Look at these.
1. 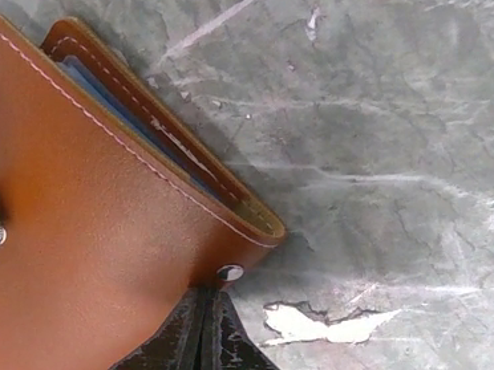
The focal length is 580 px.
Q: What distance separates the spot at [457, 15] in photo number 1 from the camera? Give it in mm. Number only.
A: 108
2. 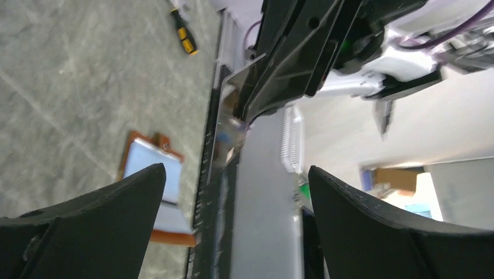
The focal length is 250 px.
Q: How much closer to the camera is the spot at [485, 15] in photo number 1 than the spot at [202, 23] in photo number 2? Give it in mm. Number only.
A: 455
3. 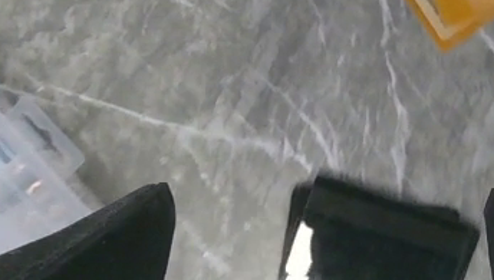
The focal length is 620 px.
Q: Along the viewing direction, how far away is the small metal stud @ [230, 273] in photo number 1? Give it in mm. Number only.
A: 136
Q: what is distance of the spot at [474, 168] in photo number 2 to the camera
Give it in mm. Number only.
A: 2156
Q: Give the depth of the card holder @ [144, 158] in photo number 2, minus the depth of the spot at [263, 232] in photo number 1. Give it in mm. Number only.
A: 210
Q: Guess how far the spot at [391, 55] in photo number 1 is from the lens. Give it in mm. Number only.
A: 115
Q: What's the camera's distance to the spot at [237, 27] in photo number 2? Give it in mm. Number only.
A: 718
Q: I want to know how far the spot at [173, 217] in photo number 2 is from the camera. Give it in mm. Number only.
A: 342
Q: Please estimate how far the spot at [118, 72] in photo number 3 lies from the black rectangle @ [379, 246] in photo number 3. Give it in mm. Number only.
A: 165
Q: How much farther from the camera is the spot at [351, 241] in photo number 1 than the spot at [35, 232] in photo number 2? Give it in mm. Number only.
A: 77
